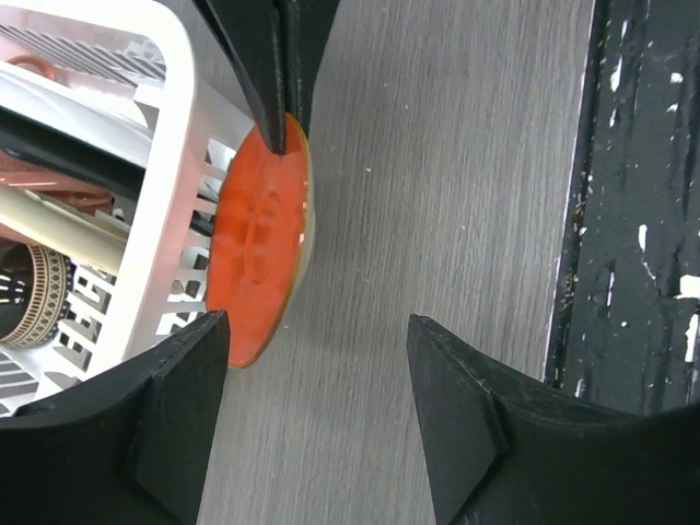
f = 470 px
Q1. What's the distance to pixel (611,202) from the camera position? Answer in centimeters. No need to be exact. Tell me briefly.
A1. Approximately 27cm.

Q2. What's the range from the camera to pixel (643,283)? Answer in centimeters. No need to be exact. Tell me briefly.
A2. 26cm or so.

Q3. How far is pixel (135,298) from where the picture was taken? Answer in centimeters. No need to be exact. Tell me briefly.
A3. 21cm from the camera.

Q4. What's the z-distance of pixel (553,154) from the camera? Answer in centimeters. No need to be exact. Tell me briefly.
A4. About 29cm from the camera.

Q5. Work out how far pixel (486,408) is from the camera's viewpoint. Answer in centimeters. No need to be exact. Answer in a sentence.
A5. I'd estimate 8cm.

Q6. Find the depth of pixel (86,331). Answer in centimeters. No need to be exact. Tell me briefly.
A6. Maybe 40cm.

